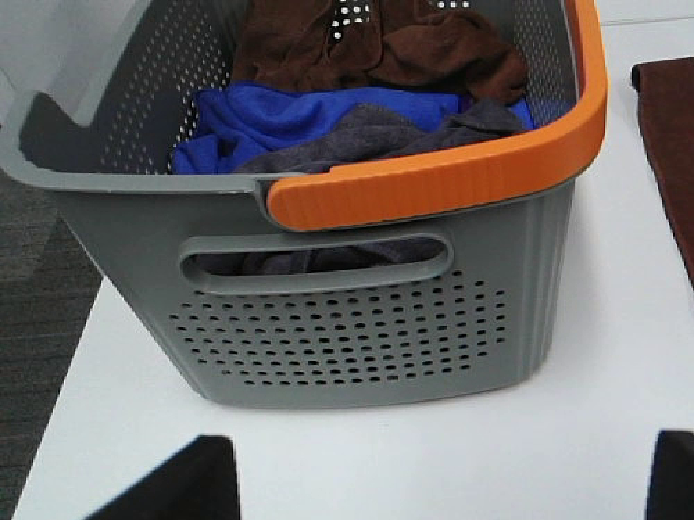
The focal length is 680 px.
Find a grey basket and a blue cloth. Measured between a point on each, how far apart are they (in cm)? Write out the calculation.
Grey basket: pixel (451, 325), depth ≈ 35.7 cm
Blue cloth: pixel (247, 121), depth ≈ 46.5 cm
Gap across the image ≈ 19.1 cm
Depth gap = 46.5 − 35.7 = 10.8 cm
Straight-line distance = √(gap across the image² + depth gap²) = √(19.1² + 10.8²) = 21.9 cm
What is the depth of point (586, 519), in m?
0.37
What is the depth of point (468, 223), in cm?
29.9
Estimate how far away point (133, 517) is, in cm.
8.8
